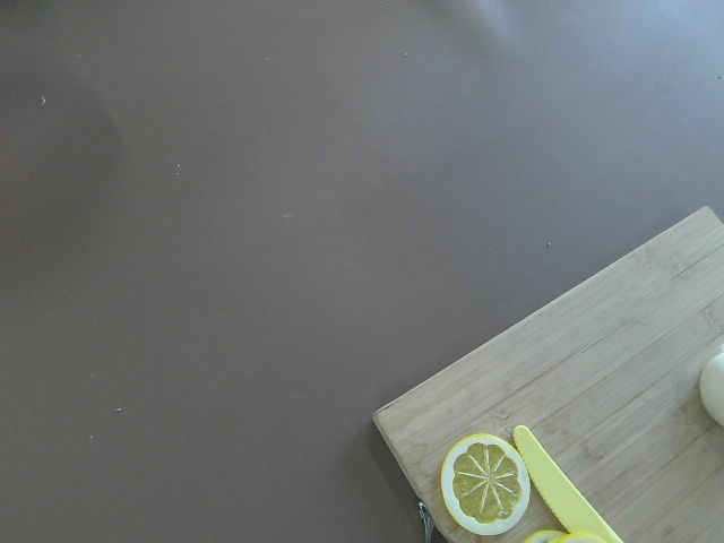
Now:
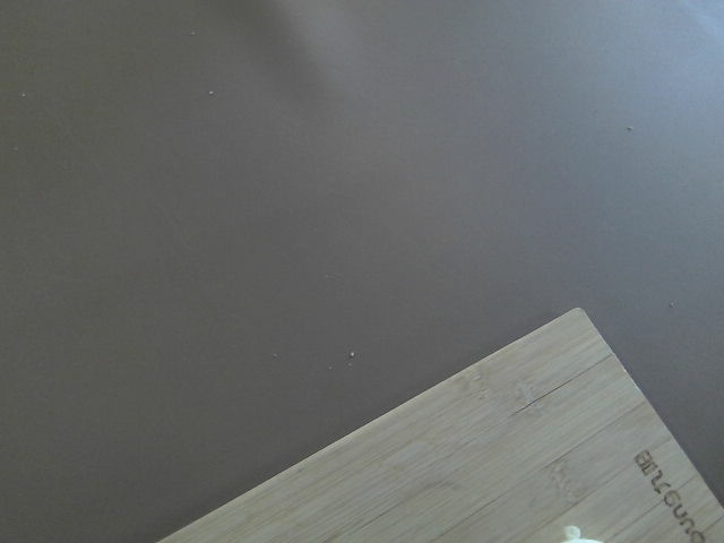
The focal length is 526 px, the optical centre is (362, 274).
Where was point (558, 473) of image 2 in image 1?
[708, 314]
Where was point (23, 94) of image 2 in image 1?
[271, 58]
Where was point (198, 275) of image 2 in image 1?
[432, 190]
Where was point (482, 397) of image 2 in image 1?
[651, 267]
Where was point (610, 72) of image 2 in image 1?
[700, 34]
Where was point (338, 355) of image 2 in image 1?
[541, 244]
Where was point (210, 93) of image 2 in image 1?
[409, 55]
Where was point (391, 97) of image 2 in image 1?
[542, 56]
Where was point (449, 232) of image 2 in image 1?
[602, 156]
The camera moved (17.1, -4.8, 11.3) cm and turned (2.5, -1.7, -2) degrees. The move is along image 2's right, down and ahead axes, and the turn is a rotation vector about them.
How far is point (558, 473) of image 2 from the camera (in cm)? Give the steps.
Match in image 1: (708, 314)
Lens distortion: small
With the camera's turn undone = (708, 314) rotated by (-2.5, 1.7, 2) degrees = (731, 351)
Shift in x = 731 - 558 = 173 px
Pixels from centre = 731 - 362 = 369 px
Depth = (focal length · move right - pixels from centre · move ahead) / shift = (526 · 17.1 - 369 · 11.3) / 173 = (8994.6 - 4169.7) / 173 = 4824.9 / 173 = 27.9 cm
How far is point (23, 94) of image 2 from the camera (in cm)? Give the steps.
Match in image 1: (271, 58)
Lens distortion: small
With the camera's turn undone = (271, 58) rotated by (-2.5, 1.7, 2) degrees = (295, 83)
Shift in x = 295 - 23 = 272 px
Pixels from centre = 295 - 362 = -67 px
Depth = (focal length · move right - pixels from centre · move ahead) / shift = (526 · 17.1 - (-67) · 11.3) / 272 = (8994.6 - (-757.1)) / 272 = 9751.7 / 272 = 35.9 cm
